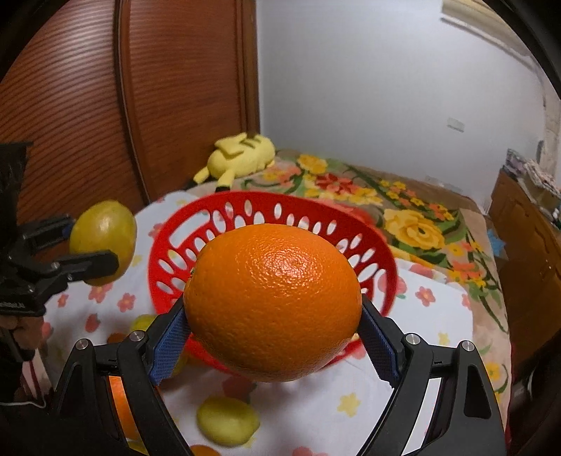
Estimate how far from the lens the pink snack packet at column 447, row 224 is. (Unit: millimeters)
This image doesn't seem to have a pink snack packet in it.
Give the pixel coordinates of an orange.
column 274, row 302
